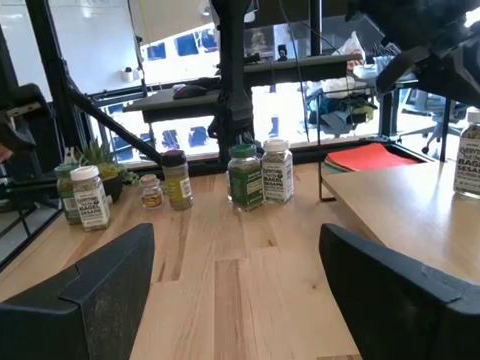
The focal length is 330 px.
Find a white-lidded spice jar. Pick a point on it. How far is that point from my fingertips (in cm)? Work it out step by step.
Where the fingertips would meet: at (239, 237), depth ≈ 10.9 cm
White-lidded spice jar: at (89, 194), depth ≈ 54.8 cm
Forward = object depth - fingertip depth = 54.8 - 10.9 = 43.9 cm
Right of the fingertips ≈ -21.1 cm
Down from the fingertips ≈ 0.3 cm
Total distance = √(forward² + right² + down²) = √(43.9² + (-21.1)² + 0.3²) = 48.7 cm
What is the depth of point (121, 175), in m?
0.678
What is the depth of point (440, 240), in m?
0.331
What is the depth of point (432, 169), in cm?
50.2
